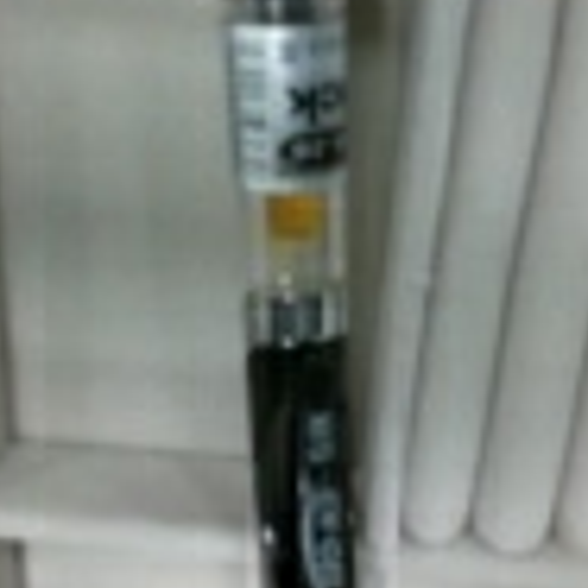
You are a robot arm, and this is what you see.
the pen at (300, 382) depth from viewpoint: 10.0 cm
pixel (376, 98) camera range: 11.5 cm
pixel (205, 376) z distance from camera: 13.4 cm
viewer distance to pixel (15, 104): 12.2 cm
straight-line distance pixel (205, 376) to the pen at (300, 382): 3.6 cm
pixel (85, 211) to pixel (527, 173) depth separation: 2.3 cm
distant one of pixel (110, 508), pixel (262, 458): Pixel (110, 508)
